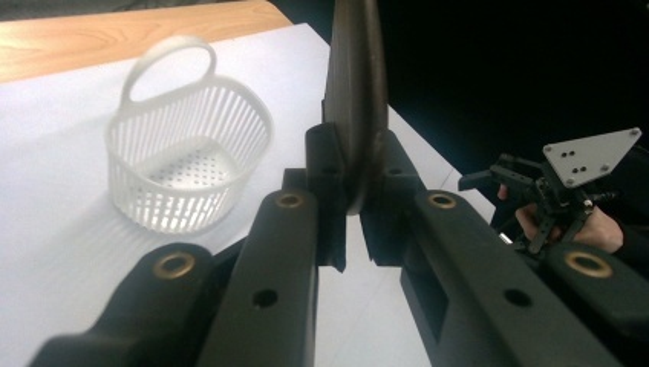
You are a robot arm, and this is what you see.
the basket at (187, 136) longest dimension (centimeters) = 14.6
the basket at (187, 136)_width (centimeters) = 10.3
